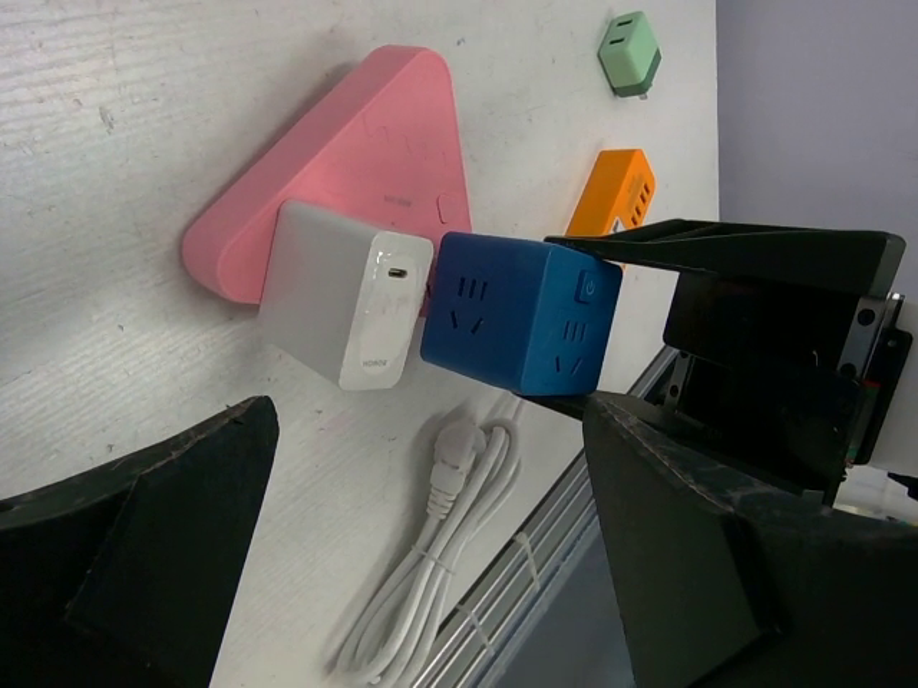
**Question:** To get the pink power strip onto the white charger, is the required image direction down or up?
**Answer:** Down

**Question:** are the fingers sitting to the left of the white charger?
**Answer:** No

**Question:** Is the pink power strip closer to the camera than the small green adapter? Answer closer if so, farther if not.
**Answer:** Closer

